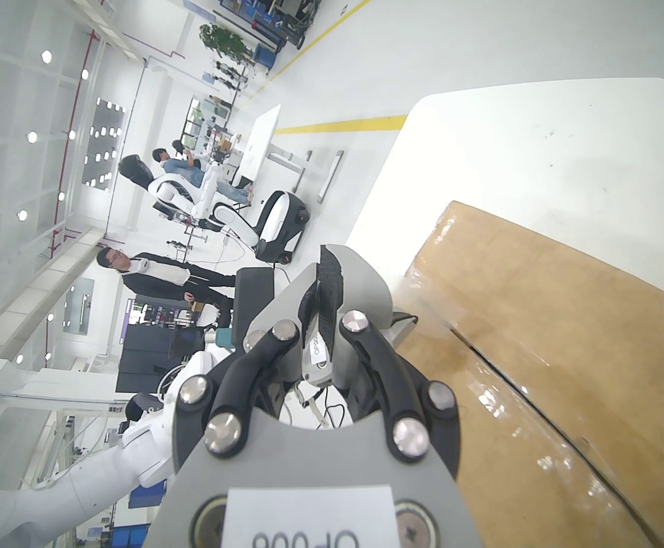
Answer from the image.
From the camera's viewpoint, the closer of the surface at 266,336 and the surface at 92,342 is the surface at 266,336.
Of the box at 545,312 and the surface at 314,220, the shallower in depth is the box at 545,312.
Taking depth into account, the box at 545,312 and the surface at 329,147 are 2.4 meters apart.
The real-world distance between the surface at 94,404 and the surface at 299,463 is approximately 6.5 meters.
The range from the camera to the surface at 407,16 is 1.8 meters.
